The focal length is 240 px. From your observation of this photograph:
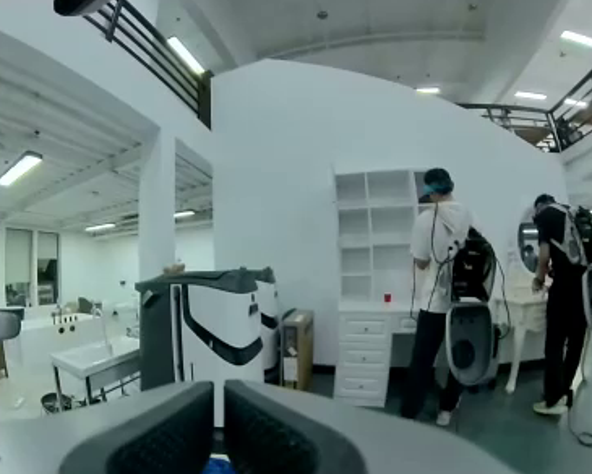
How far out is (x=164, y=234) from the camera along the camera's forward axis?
5.921 feet

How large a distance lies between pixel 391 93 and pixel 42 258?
23.457ft

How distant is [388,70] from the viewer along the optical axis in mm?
6094

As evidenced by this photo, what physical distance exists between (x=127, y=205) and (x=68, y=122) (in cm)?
287.0

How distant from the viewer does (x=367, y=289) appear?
86.76 inches

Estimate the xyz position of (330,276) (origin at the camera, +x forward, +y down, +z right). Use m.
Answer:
(2.404, 0.375, 0.332)

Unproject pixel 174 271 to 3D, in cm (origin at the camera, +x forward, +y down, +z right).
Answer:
(136.2, 21.1, -73.5)

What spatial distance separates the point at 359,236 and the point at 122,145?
2.785m

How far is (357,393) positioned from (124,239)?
6.062m

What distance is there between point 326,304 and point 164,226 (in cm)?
165.4

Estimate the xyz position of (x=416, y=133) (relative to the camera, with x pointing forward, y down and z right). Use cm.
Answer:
(250.3, -104.6, 126.7)

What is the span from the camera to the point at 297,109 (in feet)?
8.916

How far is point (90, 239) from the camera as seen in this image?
4.626 m

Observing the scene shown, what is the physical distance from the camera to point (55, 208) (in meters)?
3.504

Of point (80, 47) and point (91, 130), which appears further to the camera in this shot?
point (91, 130)

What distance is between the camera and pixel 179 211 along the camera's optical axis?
4.629m

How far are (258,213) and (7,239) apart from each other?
19.458ft

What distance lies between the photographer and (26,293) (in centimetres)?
337.5

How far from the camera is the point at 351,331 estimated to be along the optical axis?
1782 millimetres

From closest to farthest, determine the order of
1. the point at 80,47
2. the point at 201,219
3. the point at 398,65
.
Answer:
1. the point at 80,47
2. the point at 201,219
3. the point at 398,65

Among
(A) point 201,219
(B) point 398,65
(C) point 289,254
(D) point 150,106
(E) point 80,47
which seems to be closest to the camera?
(E) point 80,47

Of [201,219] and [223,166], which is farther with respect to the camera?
[201,219]
